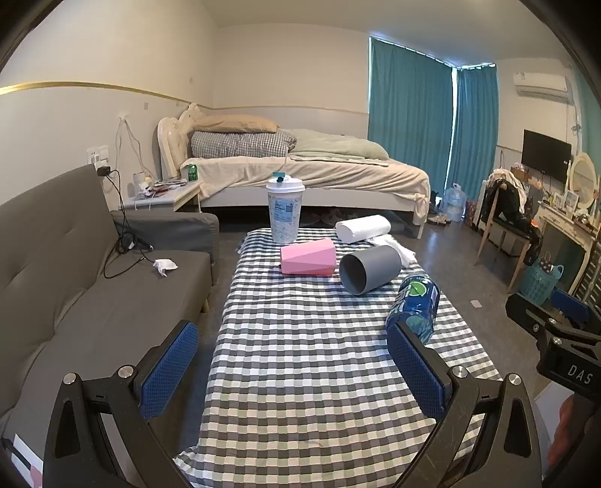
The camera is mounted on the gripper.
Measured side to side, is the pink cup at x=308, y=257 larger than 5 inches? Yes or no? No
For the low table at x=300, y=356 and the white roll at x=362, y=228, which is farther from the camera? The white roll
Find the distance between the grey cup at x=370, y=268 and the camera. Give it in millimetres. 349 millimetres
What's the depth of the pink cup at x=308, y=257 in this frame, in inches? 15.9 inches
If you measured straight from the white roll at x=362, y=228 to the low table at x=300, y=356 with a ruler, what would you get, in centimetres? 37.4 centimetres
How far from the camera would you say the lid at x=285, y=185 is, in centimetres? 47.2 centimetres
